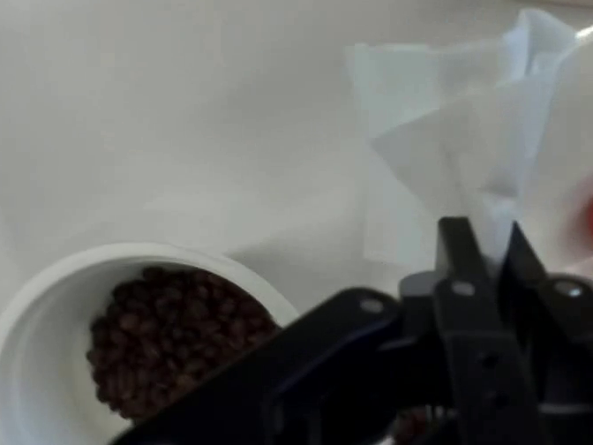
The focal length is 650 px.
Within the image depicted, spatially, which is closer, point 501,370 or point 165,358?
point 501,370

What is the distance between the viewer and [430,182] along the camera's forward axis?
16.9 cm

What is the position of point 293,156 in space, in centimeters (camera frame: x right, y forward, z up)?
(-0.1, 31.4, 3.2)

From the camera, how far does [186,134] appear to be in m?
0.318

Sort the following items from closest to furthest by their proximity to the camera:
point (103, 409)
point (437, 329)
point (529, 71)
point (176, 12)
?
1. point (437, 329)
2. point (529, 71)
3. point (176, 12)
4. point (103, 409)

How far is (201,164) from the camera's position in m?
0.320

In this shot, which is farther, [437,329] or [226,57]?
[226,57]

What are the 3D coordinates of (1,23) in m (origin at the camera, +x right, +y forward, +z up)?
(-0.138, 0.316, 0.094)

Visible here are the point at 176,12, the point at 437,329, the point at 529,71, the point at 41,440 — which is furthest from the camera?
the point at 41,440

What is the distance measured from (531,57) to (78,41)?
23.0 cm

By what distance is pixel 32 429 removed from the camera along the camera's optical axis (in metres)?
0.326

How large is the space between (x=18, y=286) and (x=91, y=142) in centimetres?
8.6

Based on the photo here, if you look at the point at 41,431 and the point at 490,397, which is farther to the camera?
the point at 41,431

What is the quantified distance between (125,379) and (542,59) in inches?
10.49

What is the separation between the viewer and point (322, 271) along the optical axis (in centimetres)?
32.6

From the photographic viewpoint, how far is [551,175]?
0.298m

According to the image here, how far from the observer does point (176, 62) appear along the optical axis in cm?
31.0

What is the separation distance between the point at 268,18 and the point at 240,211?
94mm

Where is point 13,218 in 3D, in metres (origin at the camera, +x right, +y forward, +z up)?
(-0.140, 0.339, 0.003)

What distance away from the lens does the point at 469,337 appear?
10.3 centimetres

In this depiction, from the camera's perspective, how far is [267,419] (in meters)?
0.094

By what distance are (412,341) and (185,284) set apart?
0.219 meters

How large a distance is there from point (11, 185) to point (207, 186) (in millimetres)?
98
